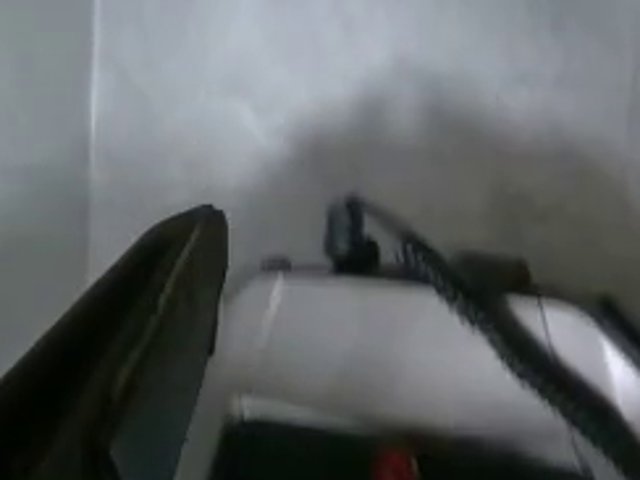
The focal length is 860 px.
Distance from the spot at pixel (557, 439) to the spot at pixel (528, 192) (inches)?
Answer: Around 11.3 in.
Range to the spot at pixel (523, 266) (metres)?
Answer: About 0.736 m.
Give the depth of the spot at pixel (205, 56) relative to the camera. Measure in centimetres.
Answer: That's 88.8 cm.
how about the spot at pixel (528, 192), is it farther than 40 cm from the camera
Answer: Yes
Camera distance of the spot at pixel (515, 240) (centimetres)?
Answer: 74.7 cm, roughly.
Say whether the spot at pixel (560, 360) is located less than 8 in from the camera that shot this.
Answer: No
